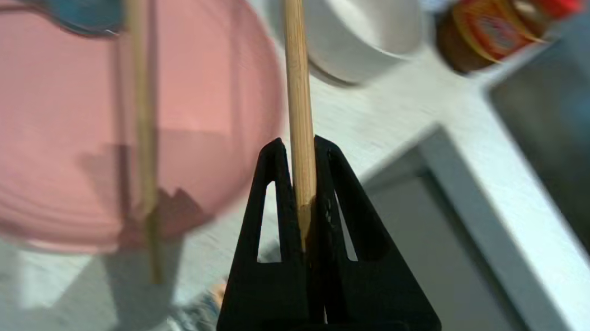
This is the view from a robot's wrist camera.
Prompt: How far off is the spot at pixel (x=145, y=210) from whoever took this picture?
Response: 189 mm

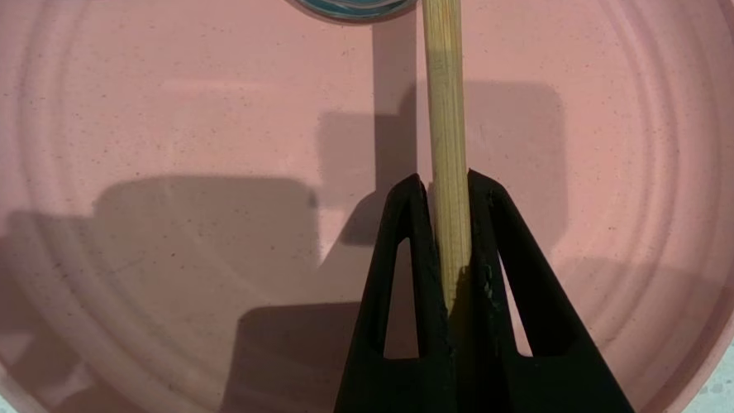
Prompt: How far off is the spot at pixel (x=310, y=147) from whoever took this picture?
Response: 143 mm

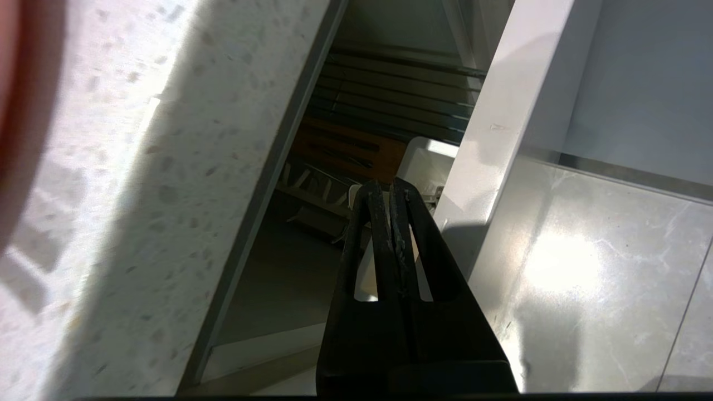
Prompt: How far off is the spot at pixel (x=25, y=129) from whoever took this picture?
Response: 120 mm

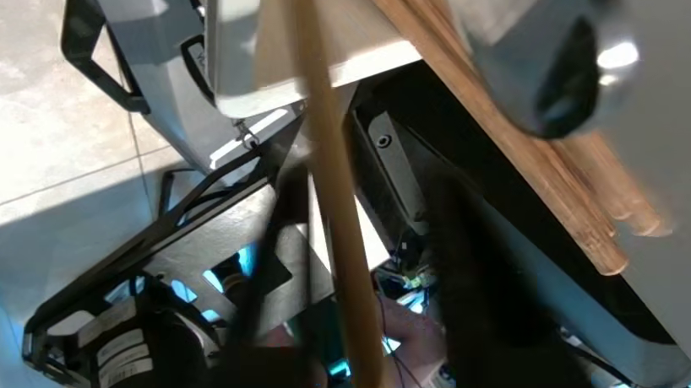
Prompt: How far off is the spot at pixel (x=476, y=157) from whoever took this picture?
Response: 338 mm

